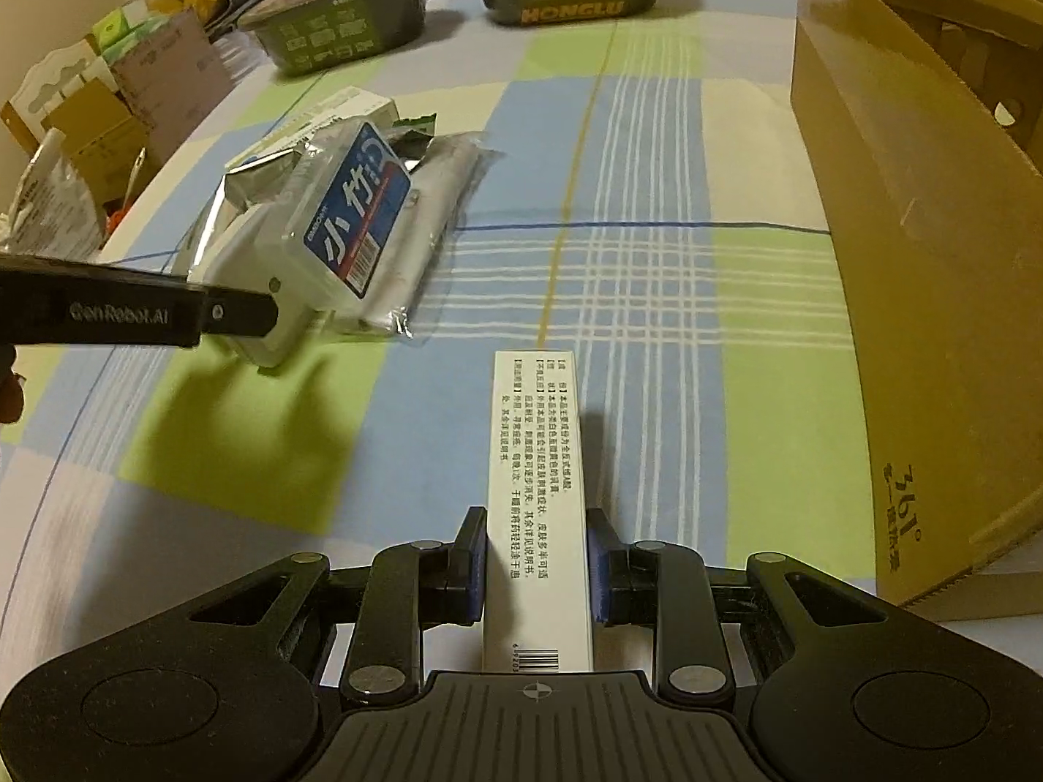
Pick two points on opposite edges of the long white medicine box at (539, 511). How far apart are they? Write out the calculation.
Actual size ≈ 2.3 cm
Endpoints: (487, 511), (586, 511)
Size in the image = 586 − 487 = 99 px
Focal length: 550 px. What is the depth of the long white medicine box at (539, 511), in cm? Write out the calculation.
Depth = focal length × actual size / size in the image = 550 × 2.3 / 99 = 12.8 cm
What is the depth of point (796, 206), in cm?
25.9
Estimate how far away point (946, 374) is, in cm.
11.9
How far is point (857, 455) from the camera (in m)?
0.182
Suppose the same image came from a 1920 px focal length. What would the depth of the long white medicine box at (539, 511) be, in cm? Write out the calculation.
Depth = focal length × actual size / size in the image = 1920 × 2.3 / 99 = 44.6 cm
